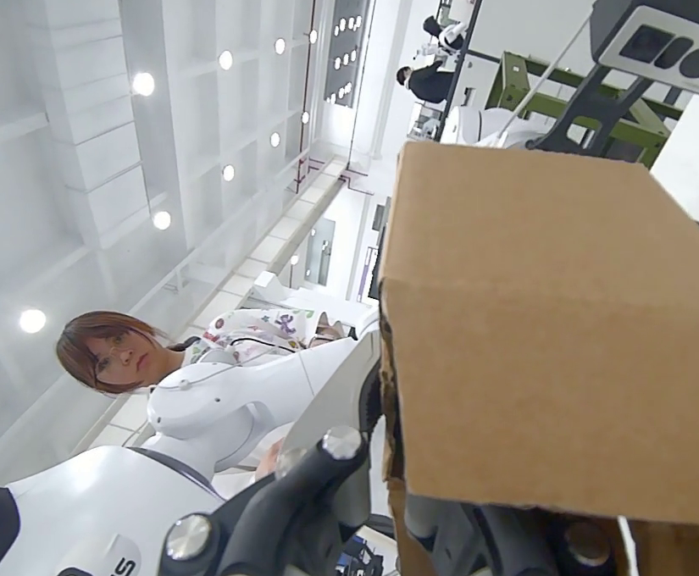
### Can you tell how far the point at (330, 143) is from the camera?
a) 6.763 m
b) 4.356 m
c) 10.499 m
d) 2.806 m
a

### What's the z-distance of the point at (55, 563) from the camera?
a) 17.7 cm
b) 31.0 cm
b

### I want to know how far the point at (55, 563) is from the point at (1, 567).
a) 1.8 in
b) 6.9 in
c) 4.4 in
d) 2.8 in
a

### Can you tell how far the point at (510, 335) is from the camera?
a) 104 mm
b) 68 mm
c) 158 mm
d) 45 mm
b

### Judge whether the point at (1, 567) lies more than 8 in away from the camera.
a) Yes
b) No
a

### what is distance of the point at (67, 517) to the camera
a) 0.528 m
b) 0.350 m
b

